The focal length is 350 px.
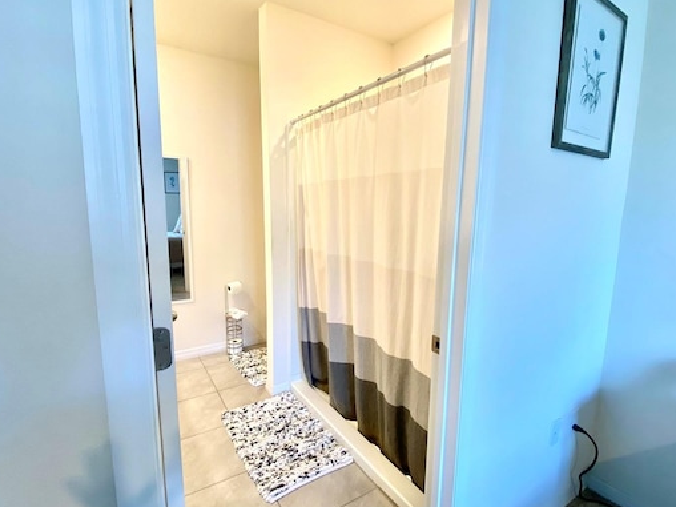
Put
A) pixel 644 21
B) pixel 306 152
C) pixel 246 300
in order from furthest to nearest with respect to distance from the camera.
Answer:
pixel 246 300
pixel 306 152
pixel 644 21

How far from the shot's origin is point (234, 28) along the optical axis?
2.37m

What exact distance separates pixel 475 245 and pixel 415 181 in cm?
60

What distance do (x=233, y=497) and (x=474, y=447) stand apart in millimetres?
1150

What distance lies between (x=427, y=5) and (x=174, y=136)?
6.48 feet

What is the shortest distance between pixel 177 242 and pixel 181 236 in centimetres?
6

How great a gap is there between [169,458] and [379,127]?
4.93 ft

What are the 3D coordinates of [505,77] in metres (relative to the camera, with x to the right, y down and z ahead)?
(0.44, -0.47, 0.93)

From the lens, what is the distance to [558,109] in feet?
3.48

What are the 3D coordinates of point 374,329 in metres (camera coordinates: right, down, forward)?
(0.19, 0.39, 1.77)

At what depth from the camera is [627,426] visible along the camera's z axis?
1.49 meters

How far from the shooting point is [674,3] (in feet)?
4.27

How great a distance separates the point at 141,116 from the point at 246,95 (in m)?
2.67

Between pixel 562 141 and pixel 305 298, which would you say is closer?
pixel 562 141

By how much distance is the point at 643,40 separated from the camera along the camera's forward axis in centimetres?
137

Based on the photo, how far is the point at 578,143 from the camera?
3.74ft

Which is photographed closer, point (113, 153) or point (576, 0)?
point (113, 153)

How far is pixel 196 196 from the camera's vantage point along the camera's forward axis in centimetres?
286

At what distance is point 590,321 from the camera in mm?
1415

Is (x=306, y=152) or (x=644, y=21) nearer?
(x=644, y=21)

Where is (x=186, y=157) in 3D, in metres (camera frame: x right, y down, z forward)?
(-1.18, -0.75, 2.78)

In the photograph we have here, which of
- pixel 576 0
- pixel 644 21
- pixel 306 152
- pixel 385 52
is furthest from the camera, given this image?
pixel 385 52

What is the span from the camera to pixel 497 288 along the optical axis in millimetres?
1031
